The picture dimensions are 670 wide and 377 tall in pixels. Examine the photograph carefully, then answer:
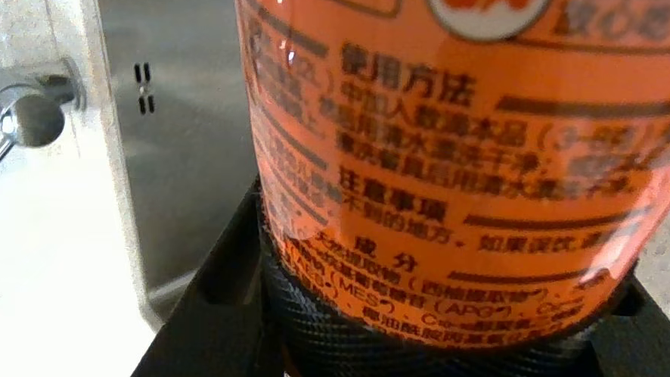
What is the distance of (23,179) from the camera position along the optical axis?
20.60 inches

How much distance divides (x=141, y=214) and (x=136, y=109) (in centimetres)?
11.6

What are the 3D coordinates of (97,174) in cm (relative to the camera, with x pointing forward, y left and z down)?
(50.5, 24.1, -1.4)

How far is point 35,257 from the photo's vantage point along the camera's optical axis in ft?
1.860

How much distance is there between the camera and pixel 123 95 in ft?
1.514

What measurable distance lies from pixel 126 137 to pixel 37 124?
0.092m

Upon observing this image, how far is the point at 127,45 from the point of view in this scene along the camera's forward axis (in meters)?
0.442

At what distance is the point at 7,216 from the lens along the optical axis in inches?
20.79

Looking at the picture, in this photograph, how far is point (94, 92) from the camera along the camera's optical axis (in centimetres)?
44.8

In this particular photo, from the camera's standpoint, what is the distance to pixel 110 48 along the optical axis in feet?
1.426

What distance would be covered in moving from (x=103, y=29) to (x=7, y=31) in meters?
0.108

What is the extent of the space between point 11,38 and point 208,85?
17.8 cm

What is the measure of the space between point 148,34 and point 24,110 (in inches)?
4.82

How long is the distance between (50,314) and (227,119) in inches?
12.96

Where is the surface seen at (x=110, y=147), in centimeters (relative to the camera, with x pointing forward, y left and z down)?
(47.9, 21.6, -4.0)

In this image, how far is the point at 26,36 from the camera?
1.529 feet

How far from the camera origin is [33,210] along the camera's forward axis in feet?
1.782

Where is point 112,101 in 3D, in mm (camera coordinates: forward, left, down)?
(459, 205, -81)

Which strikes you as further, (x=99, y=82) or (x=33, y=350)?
(x=33, y=350)

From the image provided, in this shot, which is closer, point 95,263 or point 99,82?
point 99,82
